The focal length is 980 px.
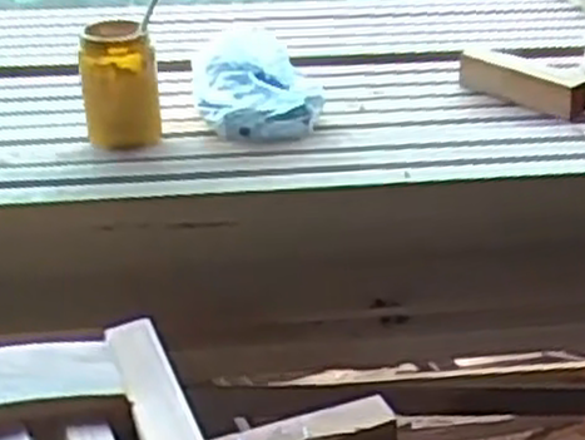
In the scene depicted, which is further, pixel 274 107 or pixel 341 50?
pixel 341 50

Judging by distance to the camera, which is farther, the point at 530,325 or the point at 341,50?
the point at 341,50

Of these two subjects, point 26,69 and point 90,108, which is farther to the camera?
point 26,69

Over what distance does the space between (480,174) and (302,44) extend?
45.1 centimetres

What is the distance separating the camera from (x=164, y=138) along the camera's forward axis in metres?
1.220

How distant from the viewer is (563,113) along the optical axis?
127.5 centimetres

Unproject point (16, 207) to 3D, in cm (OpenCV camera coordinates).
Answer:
(-30.5, -1.4, 109.3)

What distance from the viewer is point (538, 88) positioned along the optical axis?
52.14 inches

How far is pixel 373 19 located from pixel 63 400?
35.02 inches

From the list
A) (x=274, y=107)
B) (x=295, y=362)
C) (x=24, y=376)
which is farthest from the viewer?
(x=274, y=107)

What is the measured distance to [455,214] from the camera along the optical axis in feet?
3.652

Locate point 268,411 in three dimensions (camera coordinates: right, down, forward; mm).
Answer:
(-31, 251, 1290)

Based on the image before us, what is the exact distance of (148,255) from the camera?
114.5 centimetres

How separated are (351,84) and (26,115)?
1.458ft

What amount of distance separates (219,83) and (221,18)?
1.054 feet

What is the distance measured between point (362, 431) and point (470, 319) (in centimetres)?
24.3

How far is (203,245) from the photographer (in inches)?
44.49

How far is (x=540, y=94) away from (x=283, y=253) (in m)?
0.441

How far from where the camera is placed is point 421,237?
43.53 inches

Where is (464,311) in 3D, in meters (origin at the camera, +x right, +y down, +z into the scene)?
(0.194, 0.103, 1.100)

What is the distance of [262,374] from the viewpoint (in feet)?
3.562

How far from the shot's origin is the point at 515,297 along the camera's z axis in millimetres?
1103

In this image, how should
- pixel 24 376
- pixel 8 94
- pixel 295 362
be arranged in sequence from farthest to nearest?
pixel 8 94 > pixel 295 362 > pixel 24 376
